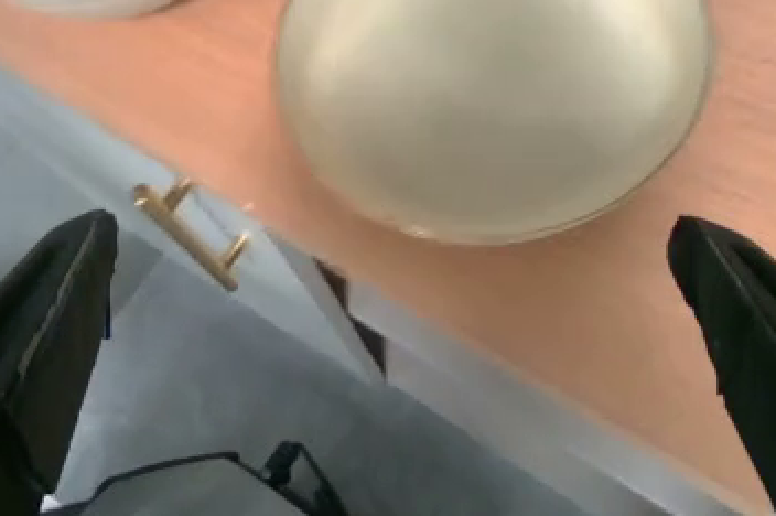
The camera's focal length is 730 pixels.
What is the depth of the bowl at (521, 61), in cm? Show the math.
Actual size: about 14.5 cm
Edge pixels: (276, 61), (710, 61)
Apparent size = 710 - 276 = 434 px
Distance from the camera = focal length * actual size / apparent size = 730 * 14.5 / 434 = 24.4 cm
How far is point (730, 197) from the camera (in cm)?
23.1
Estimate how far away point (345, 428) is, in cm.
96.7
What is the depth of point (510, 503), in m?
0.903
